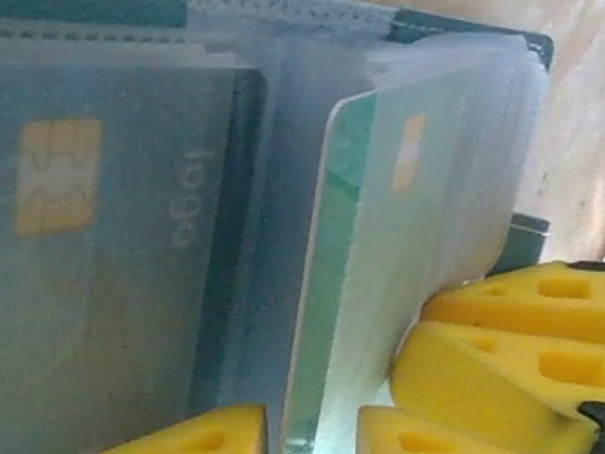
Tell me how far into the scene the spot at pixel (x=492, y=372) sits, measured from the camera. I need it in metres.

0.111

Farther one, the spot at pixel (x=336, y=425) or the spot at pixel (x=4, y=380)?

spot at pixel (x=336, y=425)

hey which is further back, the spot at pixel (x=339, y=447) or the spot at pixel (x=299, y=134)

spot at pixel (x=339, y=447)

